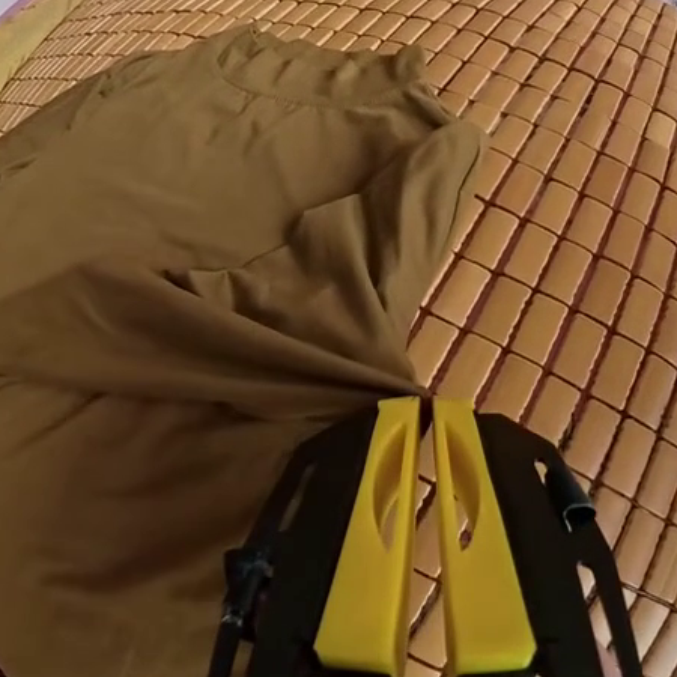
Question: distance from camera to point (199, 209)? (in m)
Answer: 0.251 m, roughly.

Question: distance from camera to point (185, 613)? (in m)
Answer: 0.169 m, roughly.

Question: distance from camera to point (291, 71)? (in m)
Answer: 0.282 m, roughly.

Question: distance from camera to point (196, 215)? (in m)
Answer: 0.250 m, roughly.

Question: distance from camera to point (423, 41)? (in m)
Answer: 0.271 m, roughly.

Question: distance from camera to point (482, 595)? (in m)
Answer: 0.058 m, roughly.

